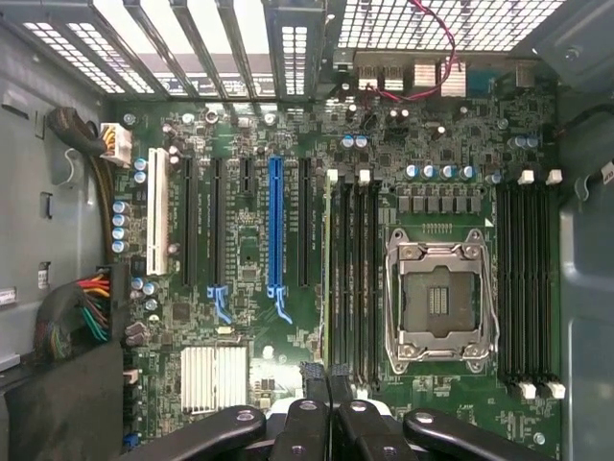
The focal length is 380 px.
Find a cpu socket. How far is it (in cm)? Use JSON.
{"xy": [437, 288], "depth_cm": 27.2}
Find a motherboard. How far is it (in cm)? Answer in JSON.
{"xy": [374, 235], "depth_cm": 27.3}
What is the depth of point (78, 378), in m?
0.196
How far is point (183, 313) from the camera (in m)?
0.269
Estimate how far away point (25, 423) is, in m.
0.159
